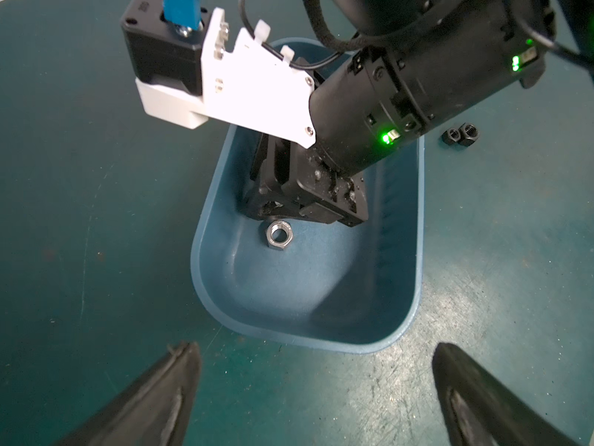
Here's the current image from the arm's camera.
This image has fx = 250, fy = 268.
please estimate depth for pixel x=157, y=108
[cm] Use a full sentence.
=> Pixel x=157, y=108 appears at a camera distance of 12.2 centimeters.
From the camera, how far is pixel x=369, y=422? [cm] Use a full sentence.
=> The z-distance from the camera to pixel x=369, y=422 is 20.7 centimeters.
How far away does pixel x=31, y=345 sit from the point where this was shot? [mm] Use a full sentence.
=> Pixel x=31, y=345 is at a depth of 201 millimeters.
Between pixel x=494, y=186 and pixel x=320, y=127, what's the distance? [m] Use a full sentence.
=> Measured in 3D, the distance from pixel x=494, y=186 to pixel x=320, y=127 is 0.266 meters.
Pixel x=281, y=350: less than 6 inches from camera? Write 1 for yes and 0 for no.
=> 0
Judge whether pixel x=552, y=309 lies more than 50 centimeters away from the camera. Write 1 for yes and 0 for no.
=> 0
